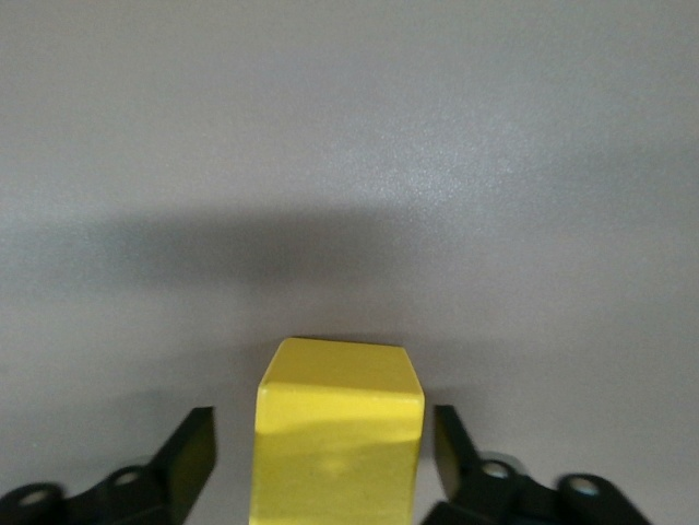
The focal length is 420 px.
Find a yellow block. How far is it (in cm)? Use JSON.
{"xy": [339, 420], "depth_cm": 12.5}
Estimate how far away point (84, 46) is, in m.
0.15
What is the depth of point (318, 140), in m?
0.16
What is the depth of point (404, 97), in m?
0.16
